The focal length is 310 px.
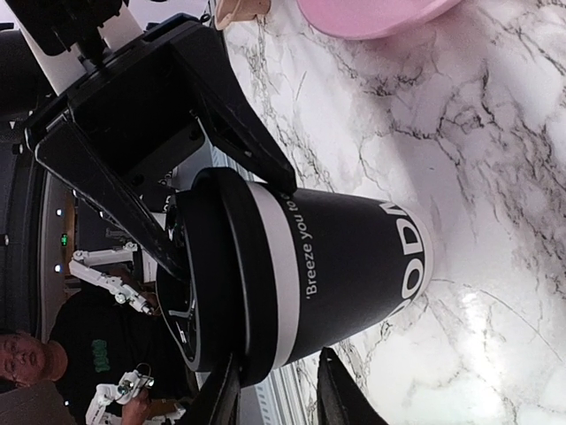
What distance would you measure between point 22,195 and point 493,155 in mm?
5041

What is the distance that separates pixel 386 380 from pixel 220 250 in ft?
0.510

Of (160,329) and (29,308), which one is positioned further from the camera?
(29,308)

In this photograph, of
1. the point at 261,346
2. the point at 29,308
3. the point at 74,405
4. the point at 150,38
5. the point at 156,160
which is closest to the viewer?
the point at 261,346

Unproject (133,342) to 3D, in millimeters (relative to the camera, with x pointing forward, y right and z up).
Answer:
(948, -514, -474)

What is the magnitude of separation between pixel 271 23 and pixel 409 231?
0.937ft

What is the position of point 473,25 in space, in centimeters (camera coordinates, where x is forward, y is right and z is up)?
(11.2, 10.0, 9.3)

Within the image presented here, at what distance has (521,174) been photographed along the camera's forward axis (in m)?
0.102

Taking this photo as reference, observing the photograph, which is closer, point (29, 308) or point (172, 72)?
point (172, 72)

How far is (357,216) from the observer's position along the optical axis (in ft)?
0.395

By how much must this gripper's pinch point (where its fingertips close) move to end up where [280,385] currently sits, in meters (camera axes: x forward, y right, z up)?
(0.204, 0.004, -0.140)

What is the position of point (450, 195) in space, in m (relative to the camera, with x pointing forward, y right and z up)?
(0.137, 0.088, 0.008)

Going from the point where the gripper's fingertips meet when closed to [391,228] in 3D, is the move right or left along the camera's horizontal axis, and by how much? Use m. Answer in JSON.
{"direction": "right", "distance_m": 0.049}

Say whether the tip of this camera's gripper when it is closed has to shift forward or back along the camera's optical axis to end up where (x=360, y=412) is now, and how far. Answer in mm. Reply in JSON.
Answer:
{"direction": "back", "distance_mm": 35}

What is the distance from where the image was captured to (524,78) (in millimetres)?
95

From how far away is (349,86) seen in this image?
0.199 m

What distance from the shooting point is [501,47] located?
0.102 metres

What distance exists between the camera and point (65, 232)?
3.881 metres

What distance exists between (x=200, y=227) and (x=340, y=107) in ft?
0.523

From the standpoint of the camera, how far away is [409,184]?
160 millimetres

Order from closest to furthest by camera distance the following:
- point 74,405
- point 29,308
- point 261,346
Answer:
1. point 261,346
2. point 74,405
3. point 29,308

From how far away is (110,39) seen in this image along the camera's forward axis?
0.114 meters

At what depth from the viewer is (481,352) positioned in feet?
0.378

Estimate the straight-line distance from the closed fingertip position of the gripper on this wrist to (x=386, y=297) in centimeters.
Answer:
5.4

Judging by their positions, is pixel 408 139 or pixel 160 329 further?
pixel 160 329

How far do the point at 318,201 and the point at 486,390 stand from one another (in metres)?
0.129

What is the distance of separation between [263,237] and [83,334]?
1153mm
